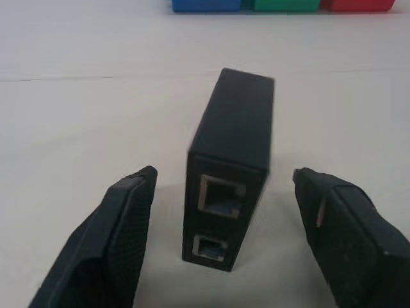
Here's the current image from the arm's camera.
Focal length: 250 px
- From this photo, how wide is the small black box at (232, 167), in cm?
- Approx. 2.1 cm
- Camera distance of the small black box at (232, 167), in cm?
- Approx. 6.4 cm
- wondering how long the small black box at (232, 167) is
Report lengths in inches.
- Approx. 2.9 in
